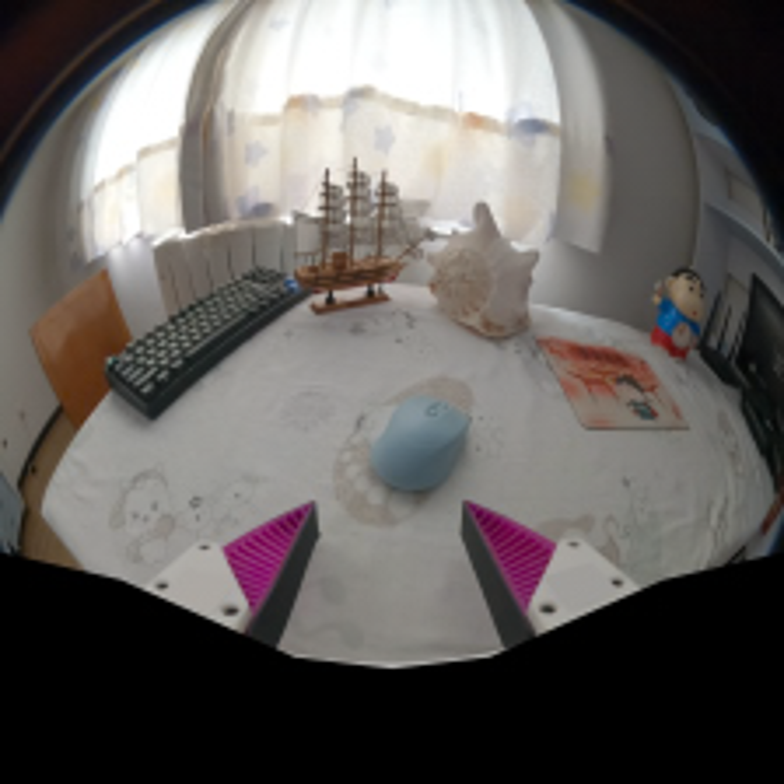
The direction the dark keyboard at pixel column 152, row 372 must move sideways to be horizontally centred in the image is right.
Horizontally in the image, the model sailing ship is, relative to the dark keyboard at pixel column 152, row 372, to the right.
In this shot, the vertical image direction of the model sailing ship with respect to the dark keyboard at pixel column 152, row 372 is up.
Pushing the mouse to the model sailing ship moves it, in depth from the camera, farther
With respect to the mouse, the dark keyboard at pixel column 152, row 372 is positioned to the left in the frame.
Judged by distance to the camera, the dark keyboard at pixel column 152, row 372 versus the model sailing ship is closer.
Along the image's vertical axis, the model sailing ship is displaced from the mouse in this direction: up.
